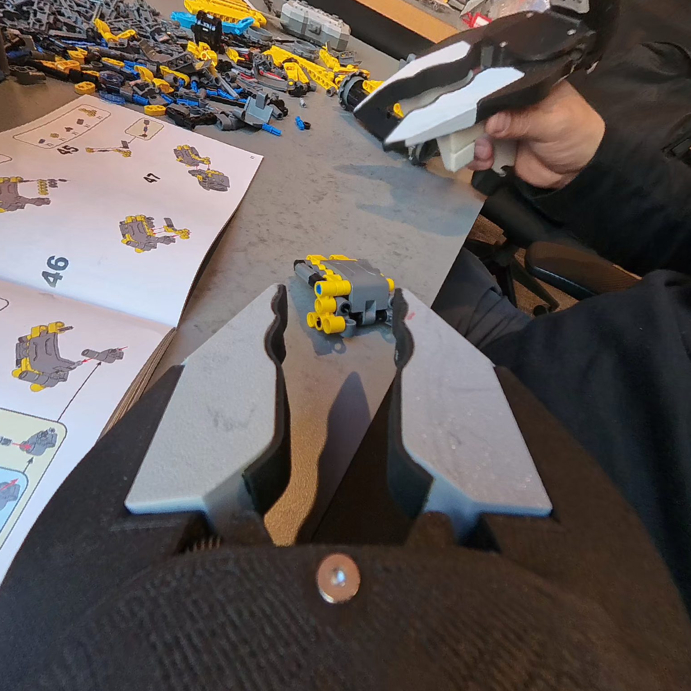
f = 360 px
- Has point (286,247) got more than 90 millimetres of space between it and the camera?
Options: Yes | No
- Yes
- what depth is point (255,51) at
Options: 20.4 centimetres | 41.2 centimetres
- 41.2 centimetres
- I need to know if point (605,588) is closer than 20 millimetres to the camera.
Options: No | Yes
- No
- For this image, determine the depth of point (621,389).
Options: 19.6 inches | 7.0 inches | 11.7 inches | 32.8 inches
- 7.0 inches
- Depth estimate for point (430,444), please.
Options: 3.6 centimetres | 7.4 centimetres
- 7.4 centimetres
